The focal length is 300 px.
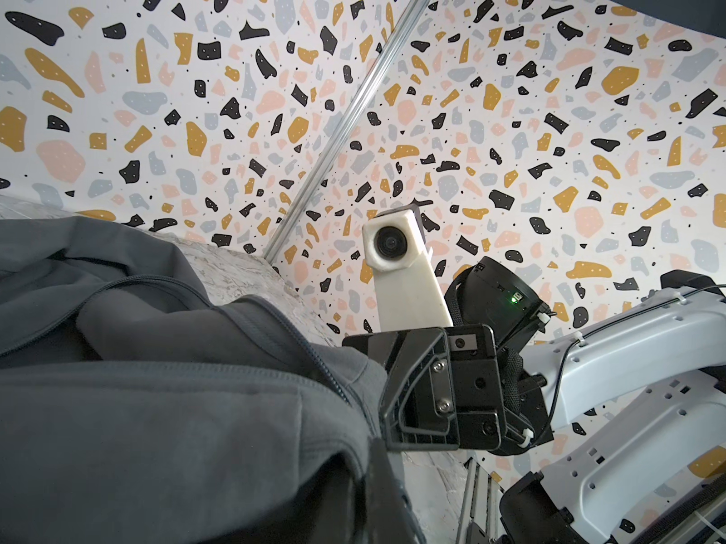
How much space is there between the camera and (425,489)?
467mm

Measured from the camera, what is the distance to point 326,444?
75 millimetres

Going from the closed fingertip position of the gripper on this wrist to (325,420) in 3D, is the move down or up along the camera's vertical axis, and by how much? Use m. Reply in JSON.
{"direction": "up", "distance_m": 0.018}

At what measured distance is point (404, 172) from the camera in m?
0.823

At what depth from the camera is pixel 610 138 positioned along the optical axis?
68.3 centimetres

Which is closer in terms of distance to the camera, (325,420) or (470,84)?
(325,420)

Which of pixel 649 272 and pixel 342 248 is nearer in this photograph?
pixel 649 272

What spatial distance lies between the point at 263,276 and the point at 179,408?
713mm

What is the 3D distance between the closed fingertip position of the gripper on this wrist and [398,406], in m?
0.046

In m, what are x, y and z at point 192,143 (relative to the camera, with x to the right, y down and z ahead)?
(-0.335, -0.235, 0.599)

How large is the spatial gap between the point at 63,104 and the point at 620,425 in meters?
0.812

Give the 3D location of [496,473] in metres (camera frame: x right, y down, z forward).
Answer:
(0.290, 0.411, 0.649)

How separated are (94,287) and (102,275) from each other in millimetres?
48

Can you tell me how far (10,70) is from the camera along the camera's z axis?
38.7cm

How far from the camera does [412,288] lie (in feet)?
0.671

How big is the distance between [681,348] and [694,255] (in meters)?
0.510

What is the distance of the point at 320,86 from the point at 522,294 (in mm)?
702

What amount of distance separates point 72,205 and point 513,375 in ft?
2.261

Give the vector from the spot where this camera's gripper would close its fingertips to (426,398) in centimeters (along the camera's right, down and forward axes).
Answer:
(3.9, 1.2, 7.9)

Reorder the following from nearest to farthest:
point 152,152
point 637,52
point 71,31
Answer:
point 71,31, point 152,152, point 637,52

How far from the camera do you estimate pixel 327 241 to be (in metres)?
0.876

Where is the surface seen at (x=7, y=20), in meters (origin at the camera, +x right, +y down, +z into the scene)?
(-0.424, -0.281, 0.368)

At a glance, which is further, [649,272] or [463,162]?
[463,162]

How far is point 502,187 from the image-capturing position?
744mm

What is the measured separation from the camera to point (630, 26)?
0.695m

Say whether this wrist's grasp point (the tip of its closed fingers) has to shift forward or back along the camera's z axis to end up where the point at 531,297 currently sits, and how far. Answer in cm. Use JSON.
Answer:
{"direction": "forward", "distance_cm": 15.1}

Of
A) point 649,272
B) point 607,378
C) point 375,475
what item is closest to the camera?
point 375,475
